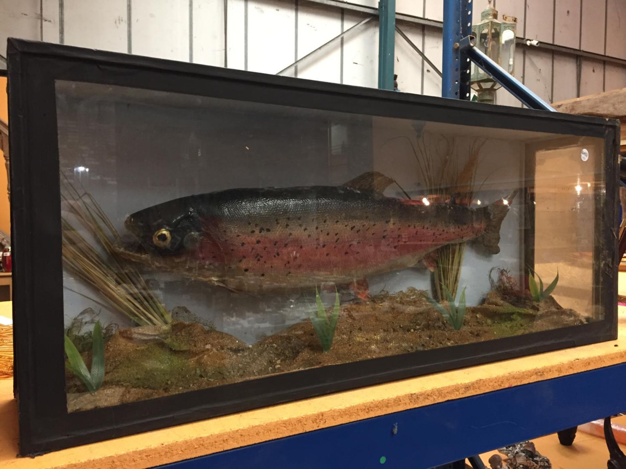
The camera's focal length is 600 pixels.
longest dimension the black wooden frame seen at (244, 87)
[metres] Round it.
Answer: That's around 0.76 m.
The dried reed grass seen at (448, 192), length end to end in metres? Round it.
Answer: Approximately 0.30 m.
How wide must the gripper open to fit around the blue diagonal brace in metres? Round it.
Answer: Probably around 0.03 m.
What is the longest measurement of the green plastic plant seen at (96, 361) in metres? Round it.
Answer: Around 0.09 m long.
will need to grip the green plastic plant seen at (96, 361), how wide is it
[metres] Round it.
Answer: Close to 0.05 m.
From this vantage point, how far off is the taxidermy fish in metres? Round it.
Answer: Its depth is about 0.99 m.
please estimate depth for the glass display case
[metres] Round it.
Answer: I'd say 0.98 m.
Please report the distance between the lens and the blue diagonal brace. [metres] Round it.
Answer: It's 1.42 m away.
